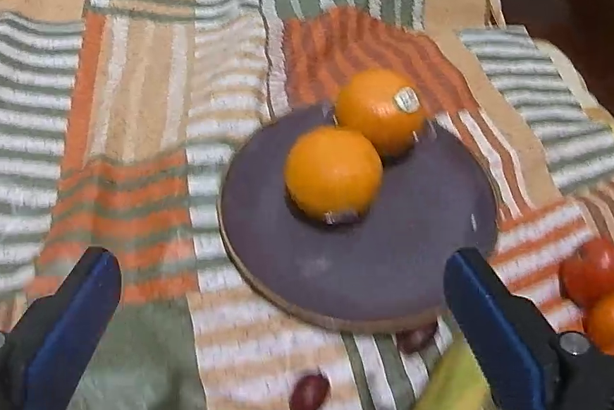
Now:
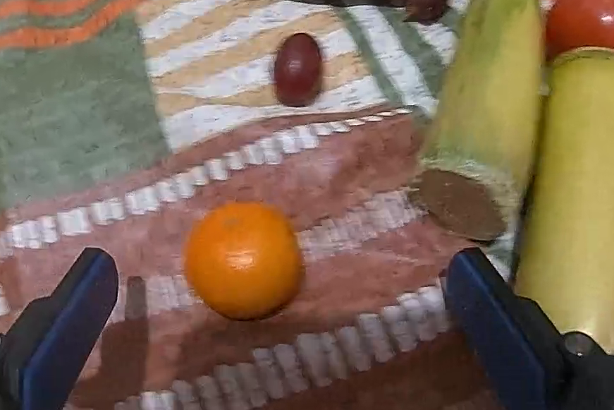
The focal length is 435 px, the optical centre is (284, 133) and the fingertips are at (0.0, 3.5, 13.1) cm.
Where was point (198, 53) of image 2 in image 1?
[237, 357]
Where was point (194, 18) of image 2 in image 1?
[236, 325]
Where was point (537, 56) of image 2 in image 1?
out of view
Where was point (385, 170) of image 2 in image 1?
out of view
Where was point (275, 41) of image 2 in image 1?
[297, 368]
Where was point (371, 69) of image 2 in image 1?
[360, 397]
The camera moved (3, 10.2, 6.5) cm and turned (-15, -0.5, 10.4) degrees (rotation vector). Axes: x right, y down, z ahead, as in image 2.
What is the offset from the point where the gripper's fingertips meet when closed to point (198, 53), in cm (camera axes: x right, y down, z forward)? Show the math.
Same point in image 1: (237, 357)
Lens distortion: too large to triangulate
Estimated depth ≈ 18.1 cm
Right of the camera = (x - centre x) · depth / focal length = (198 - 284) · 18.1 / 435 = -3.6 cm
Down from the camera = (y - centre y) · depth / focal length = (53 - 133) · 18.1 / 435 = -3.3 cm
Offset = (right, down, depth) - fingertips = (-3.6, -3.3, 18.1) - (0.0, 3.5, 13.1) = (-3.6, -6.8, 5.0) cm
Would closing now pinch that exact spot? no
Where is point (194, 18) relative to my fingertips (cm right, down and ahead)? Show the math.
Same point in image 1: (236, 325)
Lens distortion: too large to triangulate
Estimated depth ≈ 19.2 cm
Right of the camera ≈ -4.1 cm
Down from the camera ≈ -5.3 cm
Offset = (right, down, depth) - fingertips = (-4.1, -5.3, 19.2) - (0.0, 3.5, 13.1) = (-4.1, -8.8, 6.1) cm
Would closing now pinch that exact spot? no
